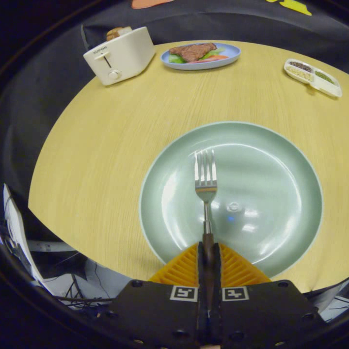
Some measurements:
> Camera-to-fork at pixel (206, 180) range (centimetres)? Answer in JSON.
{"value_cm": 17.1}
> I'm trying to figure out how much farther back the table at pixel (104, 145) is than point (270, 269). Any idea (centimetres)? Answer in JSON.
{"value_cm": 14.4}
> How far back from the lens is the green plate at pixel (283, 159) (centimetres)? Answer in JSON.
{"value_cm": 15.5}
